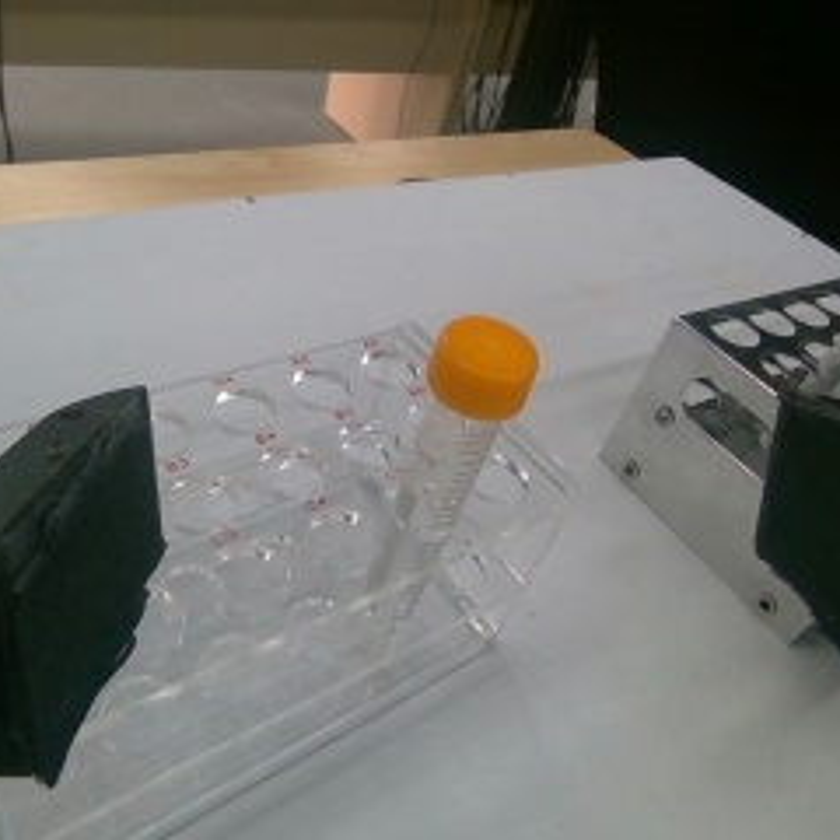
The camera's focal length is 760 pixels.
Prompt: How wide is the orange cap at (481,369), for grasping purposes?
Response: 2 centimetres.

